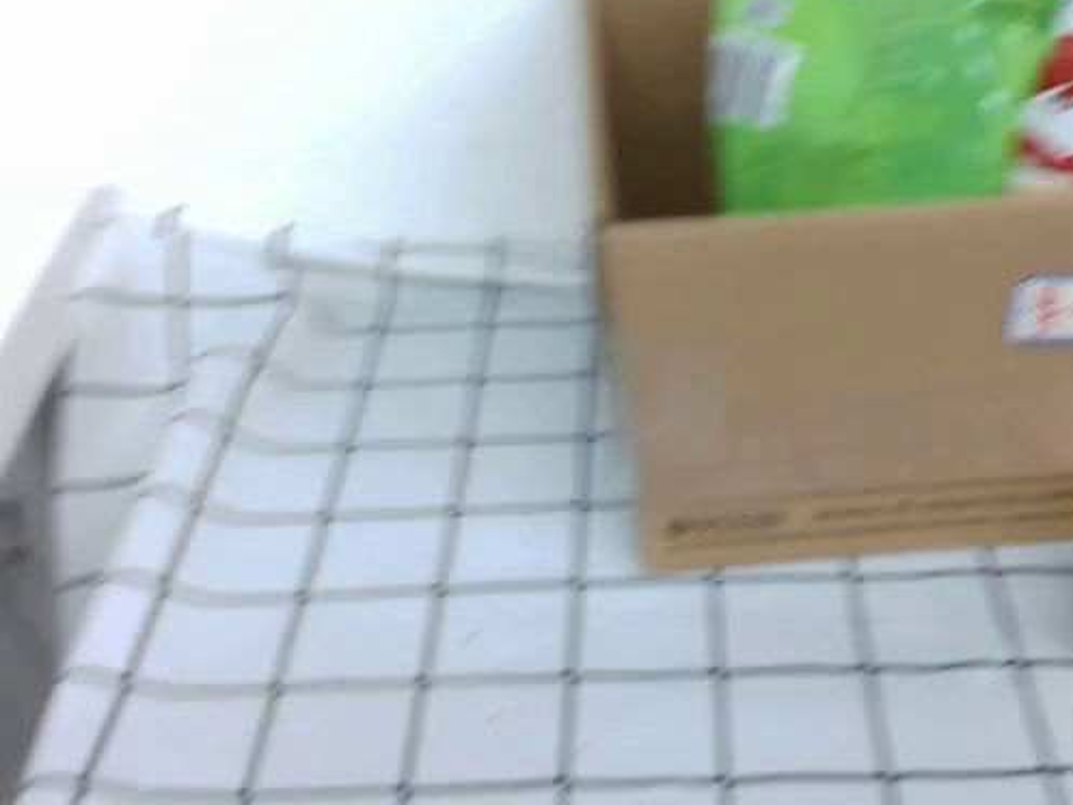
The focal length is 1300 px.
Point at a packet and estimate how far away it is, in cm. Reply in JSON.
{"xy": [879, 55], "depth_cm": 43.8}
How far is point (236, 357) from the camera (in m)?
0.601
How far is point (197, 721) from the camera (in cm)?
44.0
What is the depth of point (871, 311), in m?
0.401
